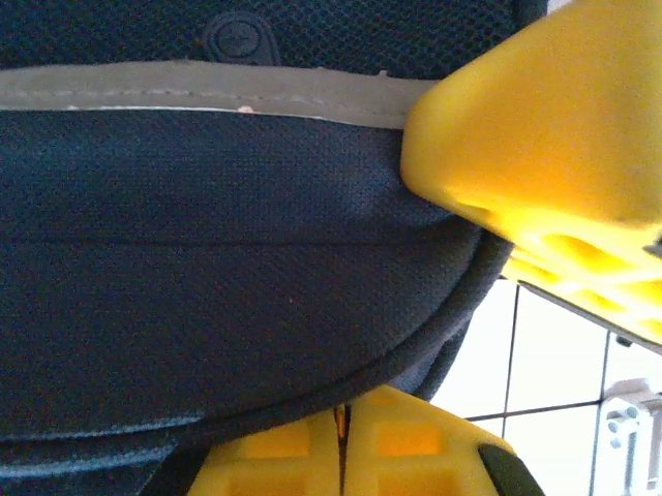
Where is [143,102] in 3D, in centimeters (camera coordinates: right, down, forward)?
(-3.3, -2.7, 7.3)

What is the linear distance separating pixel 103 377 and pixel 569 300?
86mm

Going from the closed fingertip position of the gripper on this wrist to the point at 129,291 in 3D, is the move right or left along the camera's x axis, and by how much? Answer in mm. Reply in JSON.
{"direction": "left", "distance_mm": 35}

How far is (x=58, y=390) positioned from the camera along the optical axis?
0.062 m

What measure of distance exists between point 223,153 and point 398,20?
1.82 inches

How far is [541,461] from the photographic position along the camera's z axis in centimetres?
31.0

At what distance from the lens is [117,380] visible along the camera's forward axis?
6.3 cm

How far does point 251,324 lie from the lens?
2.65 inches

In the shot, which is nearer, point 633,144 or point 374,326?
point 633,144

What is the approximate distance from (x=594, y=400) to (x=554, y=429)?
0.045 metres

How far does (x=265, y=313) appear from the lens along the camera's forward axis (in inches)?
2.68

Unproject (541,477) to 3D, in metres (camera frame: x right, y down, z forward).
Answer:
(0.163, 0.175, 0.312)

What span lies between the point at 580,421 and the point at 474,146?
0.352 m

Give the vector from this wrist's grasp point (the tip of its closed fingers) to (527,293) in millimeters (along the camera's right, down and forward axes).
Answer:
(140, -3, 196)

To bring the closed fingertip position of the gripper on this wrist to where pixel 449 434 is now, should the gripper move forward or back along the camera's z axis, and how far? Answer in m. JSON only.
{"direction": "back", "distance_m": 0.026}

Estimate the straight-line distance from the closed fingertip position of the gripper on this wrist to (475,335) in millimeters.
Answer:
210

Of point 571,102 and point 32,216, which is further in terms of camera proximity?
point 32,216

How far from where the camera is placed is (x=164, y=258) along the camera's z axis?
2.80 inches

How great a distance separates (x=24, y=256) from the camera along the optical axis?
7.0 centimetres

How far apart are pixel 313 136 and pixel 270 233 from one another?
19 mm

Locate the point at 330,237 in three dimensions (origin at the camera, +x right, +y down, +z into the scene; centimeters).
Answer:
(0.0, -0.2, 7.3)

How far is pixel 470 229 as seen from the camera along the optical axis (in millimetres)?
73

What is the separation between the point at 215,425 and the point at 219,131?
49mm

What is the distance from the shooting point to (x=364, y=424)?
7.0 cm
